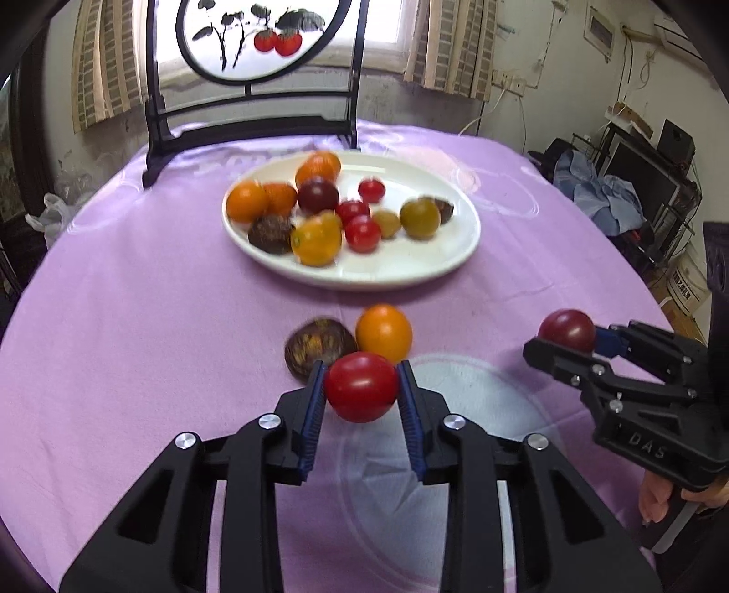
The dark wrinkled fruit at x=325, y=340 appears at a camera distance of 16.2 cm.
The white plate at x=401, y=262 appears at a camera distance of 23.9 cm.
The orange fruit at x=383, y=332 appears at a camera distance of 16.5 cm.
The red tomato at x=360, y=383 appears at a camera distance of 10.3 cm.
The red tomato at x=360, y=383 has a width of 2.9 cm.
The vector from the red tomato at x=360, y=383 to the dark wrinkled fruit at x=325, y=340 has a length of 6.3 cm.
